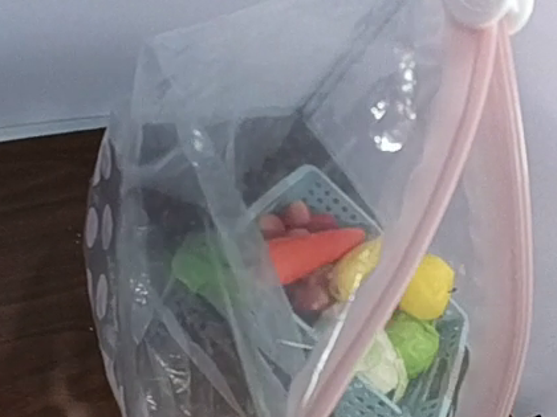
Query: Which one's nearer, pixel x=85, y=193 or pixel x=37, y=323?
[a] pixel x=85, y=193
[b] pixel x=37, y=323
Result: [b] pixel x=37, y=323
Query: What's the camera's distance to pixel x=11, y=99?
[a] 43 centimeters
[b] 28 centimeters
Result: [a] 43 centimeters
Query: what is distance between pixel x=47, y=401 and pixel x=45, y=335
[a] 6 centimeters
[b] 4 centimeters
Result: [a] 6 centimeters
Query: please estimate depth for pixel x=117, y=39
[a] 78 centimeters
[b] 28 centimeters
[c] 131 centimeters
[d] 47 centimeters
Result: [d] 47 centimeters
